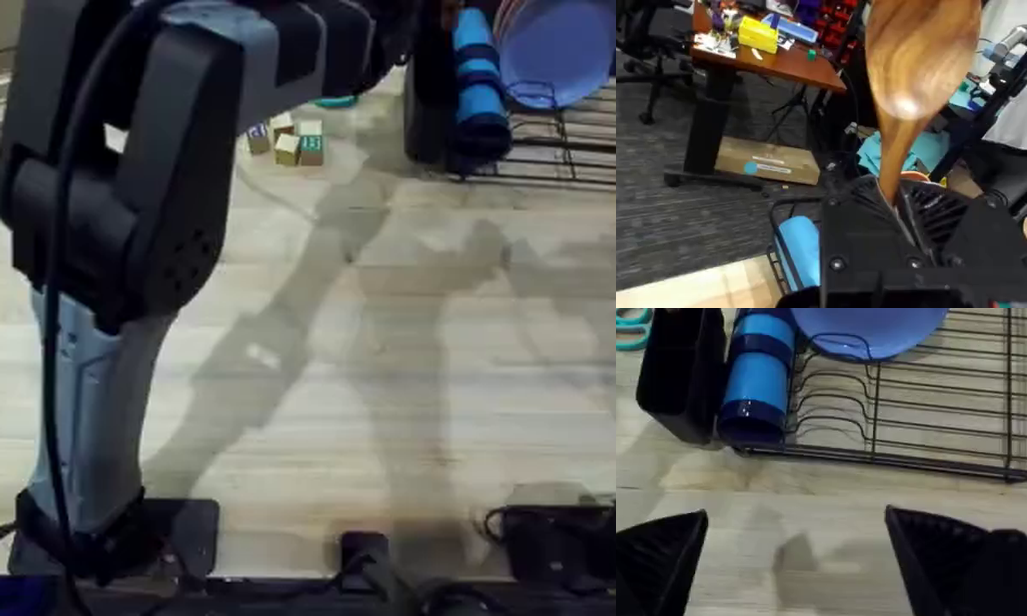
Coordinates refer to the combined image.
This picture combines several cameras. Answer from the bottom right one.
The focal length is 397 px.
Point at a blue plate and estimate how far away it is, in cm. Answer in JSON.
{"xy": [874, 313], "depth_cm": 47.0}
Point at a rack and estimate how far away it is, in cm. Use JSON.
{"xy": [949, 411], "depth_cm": 50.6}
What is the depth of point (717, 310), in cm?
44.7
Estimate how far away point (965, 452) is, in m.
0.491
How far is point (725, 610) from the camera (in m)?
0.457
